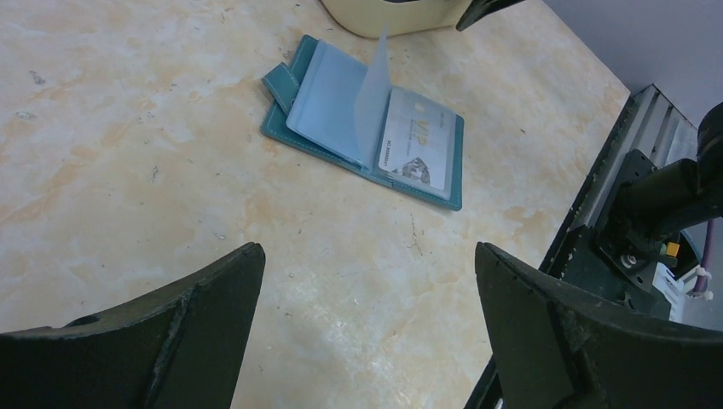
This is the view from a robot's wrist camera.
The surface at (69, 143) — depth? 19.7cm or so.
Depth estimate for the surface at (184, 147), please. 22.3cm.
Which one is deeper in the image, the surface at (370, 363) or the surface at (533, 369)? Farther: the surface at (370, 363)
